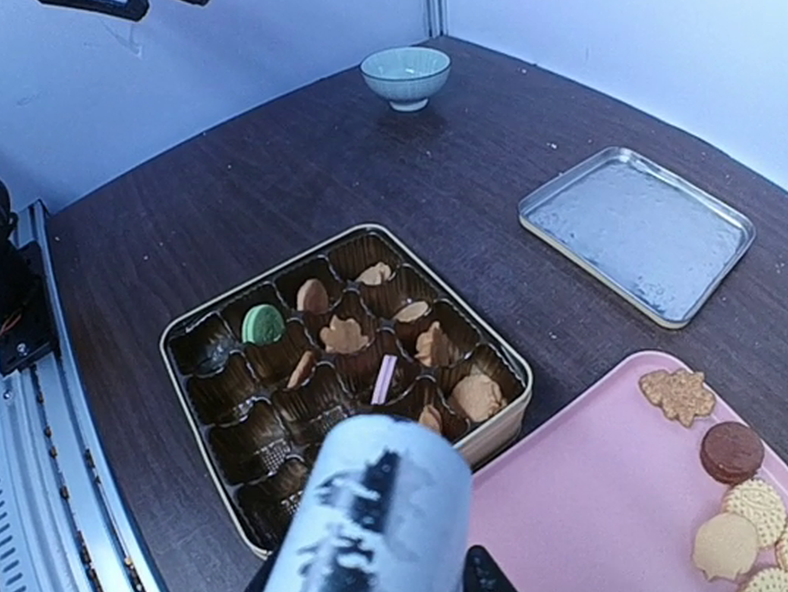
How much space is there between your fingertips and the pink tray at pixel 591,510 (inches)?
8.7
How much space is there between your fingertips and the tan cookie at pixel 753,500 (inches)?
11.1
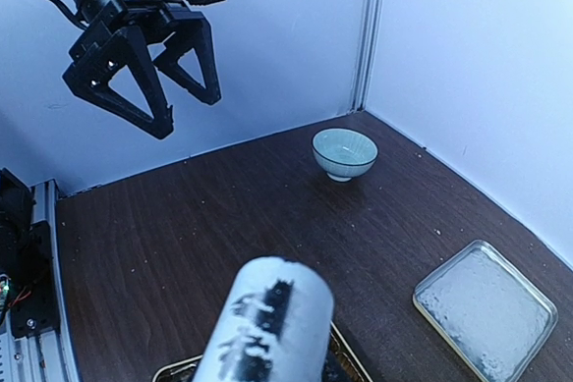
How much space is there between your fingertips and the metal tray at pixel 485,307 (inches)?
16.2
